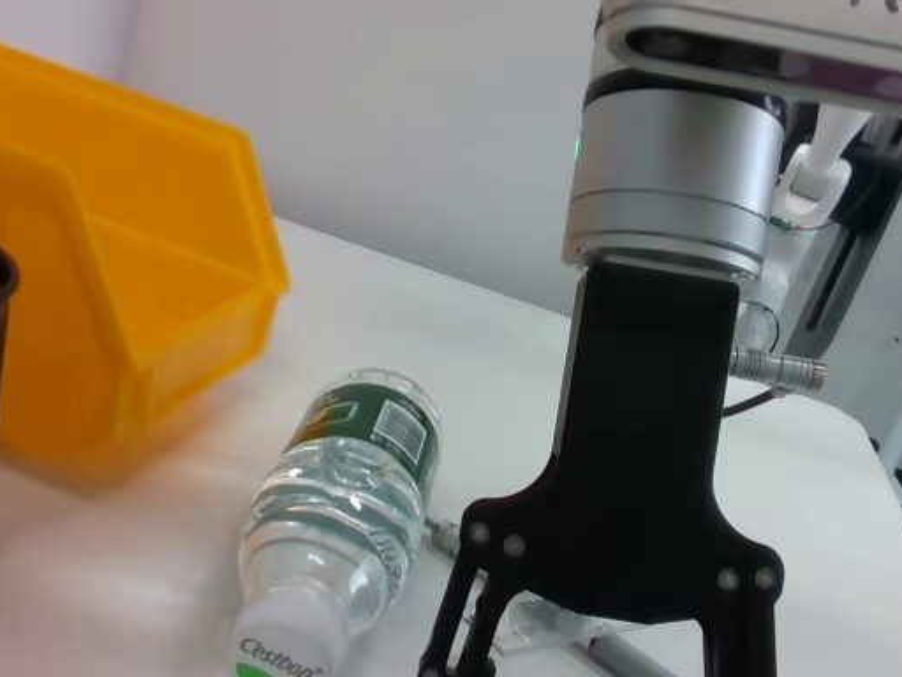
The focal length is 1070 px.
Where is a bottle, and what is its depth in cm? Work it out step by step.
Position in the image: (337, 515)
Endpoints: (250, 508), (408, 568)
Size in the image = sqrt((408 - 250)^2 + (568 - 508)^2) = 169 px
Real size ≈ 5.6 cm
Depth = focal length * real size / size in the image = 1070 * 5.6 / 169 = 35.5 cm
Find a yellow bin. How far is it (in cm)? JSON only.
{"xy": [125, 203], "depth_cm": 50.1}
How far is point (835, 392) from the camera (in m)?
2.014
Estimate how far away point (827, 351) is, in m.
1.990
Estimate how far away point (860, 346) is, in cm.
197.6
